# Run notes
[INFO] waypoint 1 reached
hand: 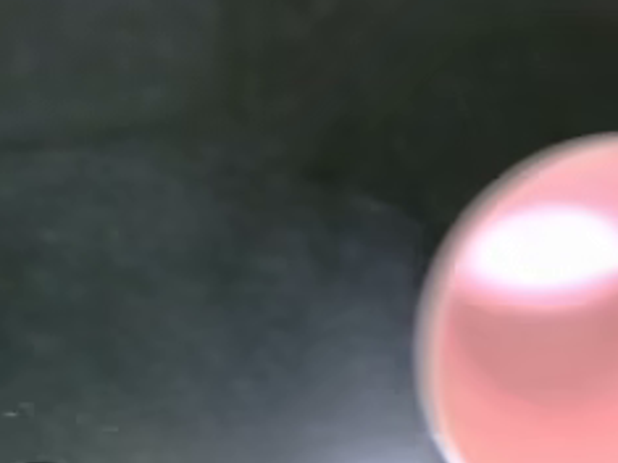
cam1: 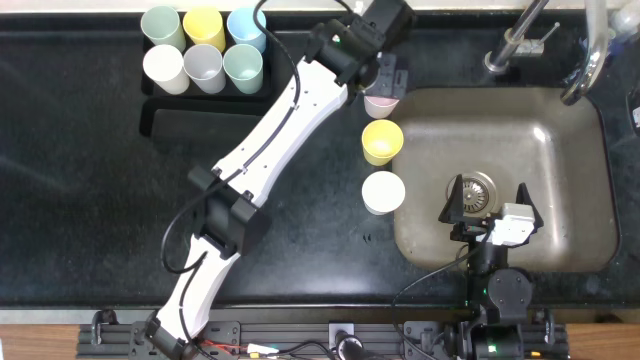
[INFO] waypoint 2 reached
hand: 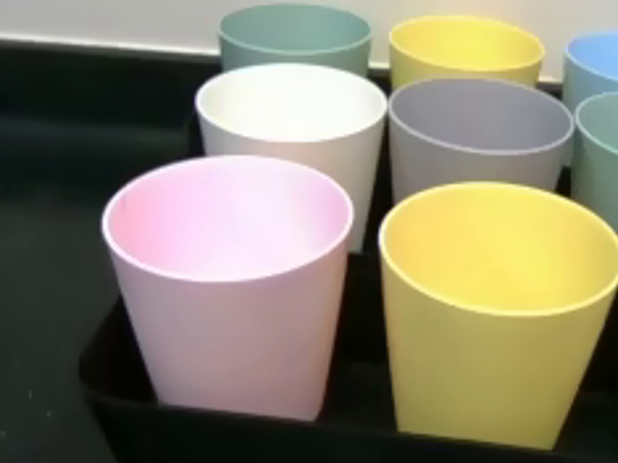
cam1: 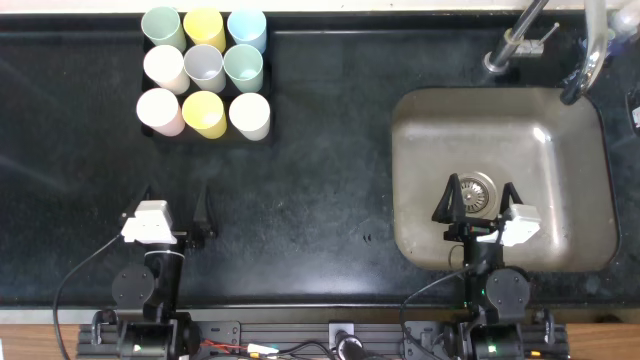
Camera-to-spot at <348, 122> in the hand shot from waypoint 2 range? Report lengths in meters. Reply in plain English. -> Roughly 0.377 m.
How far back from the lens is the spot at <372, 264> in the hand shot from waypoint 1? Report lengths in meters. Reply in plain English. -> The camera is 0.223 m from the spot at <372, 264> in the hand shot from waypoint 1.
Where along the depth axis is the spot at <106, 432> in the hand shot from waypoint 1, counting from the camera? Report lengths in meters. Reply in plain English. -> 0.222 m, roughly.
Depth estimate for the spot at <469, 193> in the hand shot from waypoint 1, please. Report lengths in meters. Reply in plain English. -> 0.223 m.
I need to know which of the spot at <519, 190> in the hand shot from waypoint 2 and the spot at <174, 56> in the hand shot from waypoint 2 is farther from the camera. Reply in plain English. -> It's the spot at <174, 56> in the hand shot from waypoint 2.
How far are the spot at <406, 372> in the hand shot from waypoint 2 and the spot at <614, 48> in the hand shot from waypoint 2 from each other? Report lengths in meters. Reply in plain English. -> roughly 0.232 m
